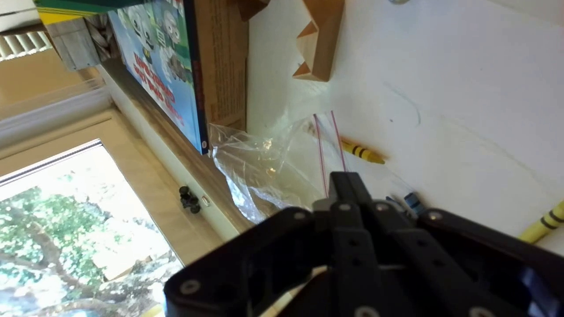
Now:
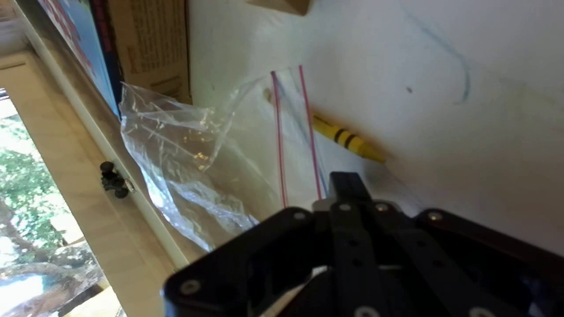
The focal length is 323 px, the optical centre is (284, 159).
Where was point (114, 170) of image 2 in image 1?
[189, 192]
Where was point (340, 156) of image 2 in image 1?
[357, 163]
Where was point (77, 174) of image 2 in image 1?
[159, 198]
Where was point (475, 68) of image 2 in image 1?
[420, 108]
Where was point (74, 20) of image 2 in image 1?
[173, 90]
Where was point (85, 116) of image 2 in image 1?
[165, 154]
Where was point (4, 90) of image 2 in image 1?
[99, 140]
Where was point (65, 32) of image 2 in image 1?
[158, 96]
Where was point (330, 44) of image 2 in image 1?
[345, 97]
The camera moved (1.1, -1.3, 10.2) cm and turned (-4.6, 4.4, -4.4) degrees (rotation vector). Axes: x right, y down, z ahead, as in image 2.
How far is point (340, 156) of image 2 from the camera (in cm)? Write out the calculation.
Same point in image 1: (357, 163)
Lens distortion: small
Corrected for the turn = (357, 163) rotated by (4.6, -4.4, 4.4) degrees = (332, 142)
Shift in y = 142 − 156 = -14 px
Pixels from centre = 142 − 159 = -17 px
Depth = (focal length × move down − pixels from centre × move ahead) ÷ shift = (323 × (-1.3) − (-17) × 10.2) ÷ (-14) = (-419.9 − (-173.4)) ÷ (-14) = -246.5 ÷ (-14) = 17.6 cm
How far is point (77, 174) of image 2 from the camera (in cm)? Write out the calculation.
Same point in image 1: (159, 198)
Lens distortion: small
Corrected for the turn = (159, 198) rotated by (4.6, -4.4, 4.4) degrees = (129, 162)
Shift in x = 129 − 77 = 52 px
Pixels from centre = 129 − 284 = -155 px
Depth = (focal length × move right − pixels from centre × move ahead) ÷ shift = (323 × 1.1 − (-155) × 10.2) ÷ 52 = (355.3 − (-1581)) ÷ 52 = 1936.3 ÷ 52 = 37.2 cm
